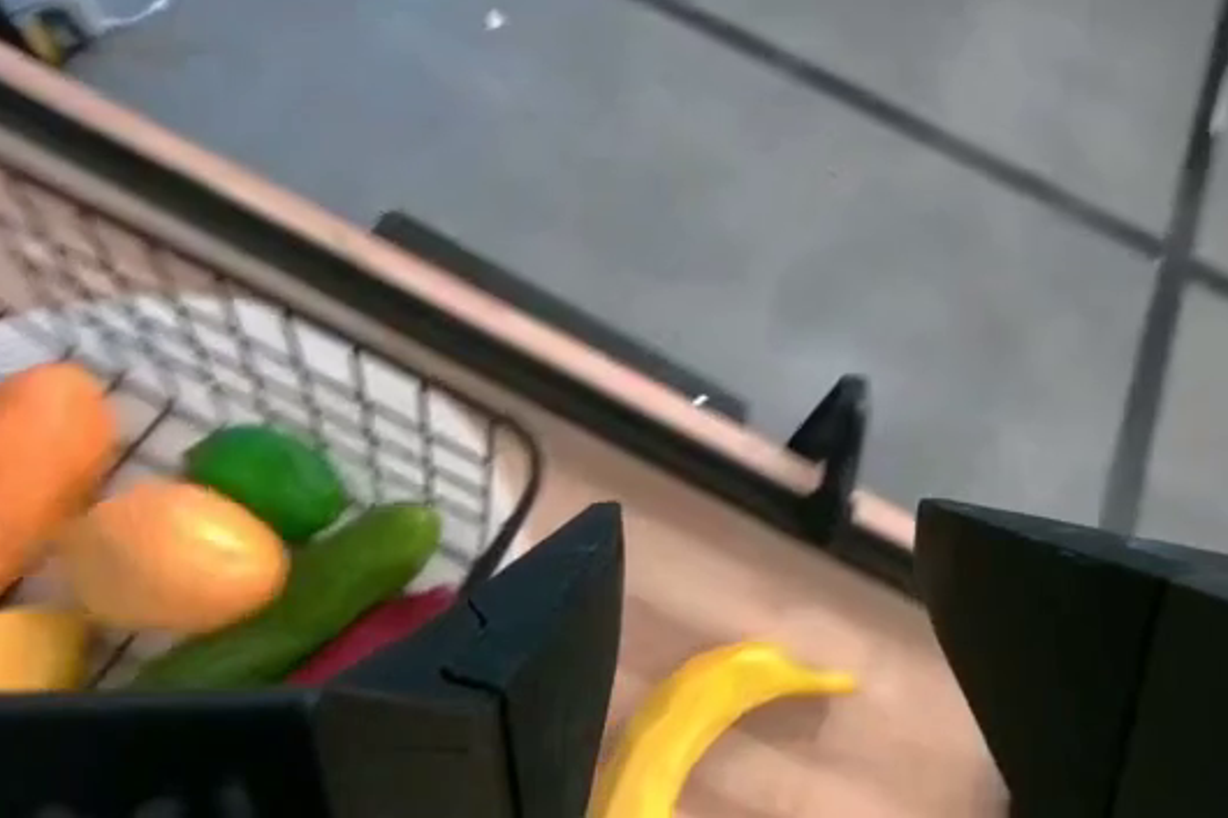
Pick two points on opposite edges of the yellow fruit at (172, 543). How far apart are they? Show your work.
Physical size ≈ 6.0 cm
Opposite edges: (172, 483), (172, 631)
Size in pixels = 631 − 483 = 148 px
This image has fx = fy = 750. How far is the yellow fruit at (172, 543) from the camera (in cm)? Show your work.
Depth = focal length × physical size ÷ size in pixels = 750 × 6.0 ÷ 148 = 30.4 cm
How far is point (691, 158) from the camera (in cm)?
165.4
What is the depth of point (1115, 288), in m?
1.723
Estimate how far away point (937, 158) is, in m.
1.792
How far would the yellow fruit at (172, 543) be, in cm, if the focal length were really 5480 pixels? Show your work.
Depth = focal length × physical size ÷ size in pixels = 5480 × 6.0 ÷ 148 = 222.2 cm
